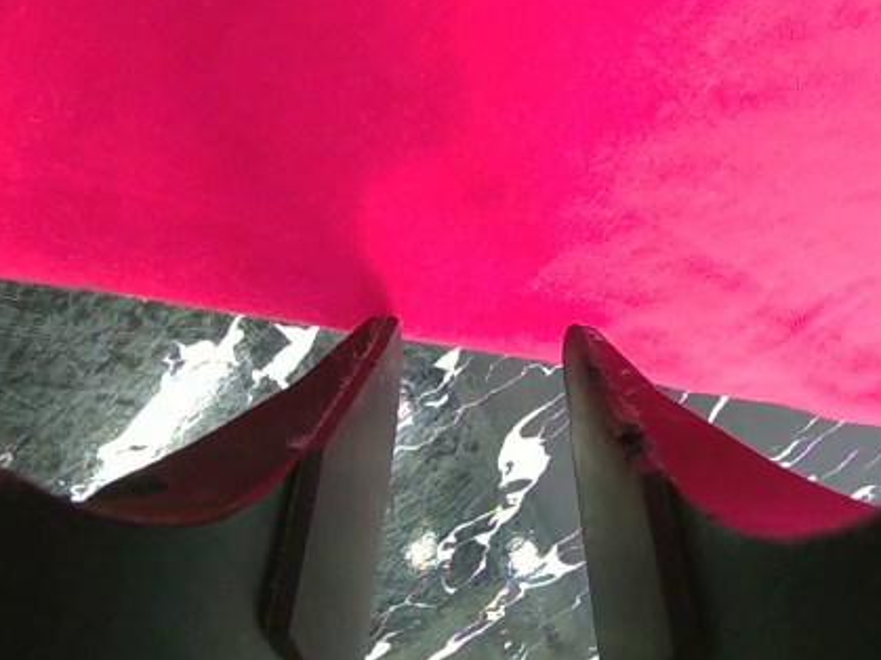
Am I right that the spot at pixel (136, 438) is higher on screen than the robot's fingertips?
no
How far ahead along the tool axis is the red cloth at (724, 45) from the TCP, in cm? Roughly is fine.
4
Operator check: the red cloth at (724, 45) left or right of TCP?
right
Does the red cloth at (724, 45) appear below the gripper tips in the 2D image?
no
